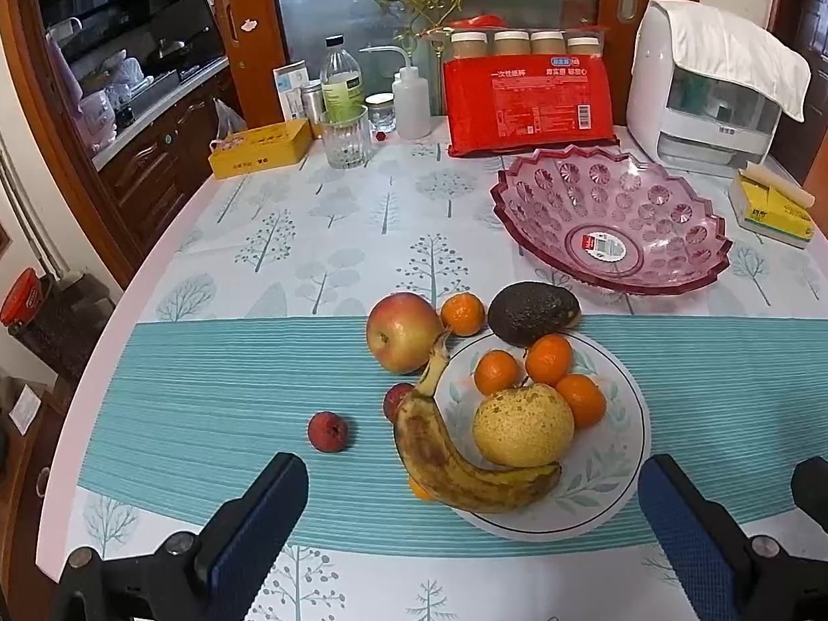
Operator: In a swap of the apple and the tangerines near (548, 359), is the tangerines near (548, 359)'s trip across the image toward the right or left?
A. left
B. right
Robot: A
Operator: If a detector's box for the tangerines near (548, 359) landed squarely on the apple, is the box displaced to the left or right of where it belongs?
A. left
B. right
Robot: A
Operator: Suppose the white plate near (627, 425) gets bumped rightward in the photo. Does that move it toward the centre?
A. no
B. yes
Robot: A
